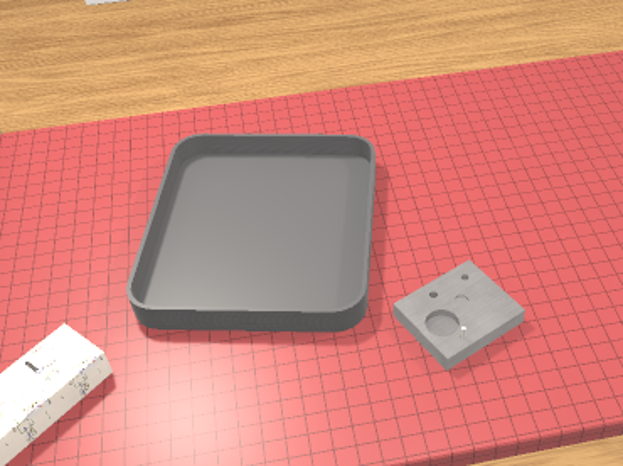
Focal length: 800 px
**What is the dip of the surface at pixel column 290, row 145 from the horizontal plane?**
~87 deg

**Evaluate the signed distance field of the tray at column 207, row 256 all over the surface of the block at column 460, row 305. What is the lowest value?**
~1.2 inches

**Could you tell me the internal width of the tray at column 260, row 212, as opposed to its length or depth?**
~10.2 inches

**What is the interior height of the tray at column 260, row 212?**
~1.2 inches

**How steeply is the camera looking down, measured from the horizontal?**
~45 deg

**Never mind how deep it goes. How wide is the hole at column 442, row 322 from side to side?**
~1.5 inches

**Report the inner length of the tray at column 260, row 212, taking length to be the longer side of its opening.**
~11.7 inches

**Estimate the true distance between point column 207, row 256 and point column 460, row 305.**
~12.3 inches

